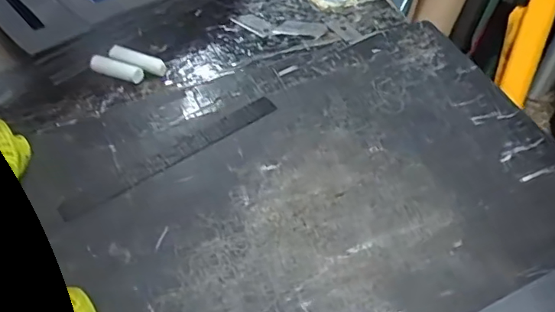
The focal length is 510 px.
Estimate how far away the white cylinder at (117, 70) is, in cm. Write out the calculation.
Edge pixels: (90, 61), (144, 77)
Actual size ~ 4.2 cm
Apparent size = sqrt((144 - 90)**2 + (77 - 61)**2) = 56 px
Depth = focal length * actual size / apparent size = 510 * 4.2 / 56 = 38.2 cm
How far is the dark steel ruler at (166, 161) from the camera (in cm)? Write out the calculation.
Edge pixels: (61, 214), (270, 102)
Actual size ~ 14.4 cm
Apparent size = sqrt((270 - 61)**2 + (214 - 102)**2) = 237 px
Depth = focal length * actual size / apparent size = 510 * 14.4 / 237 = 31.0 cm
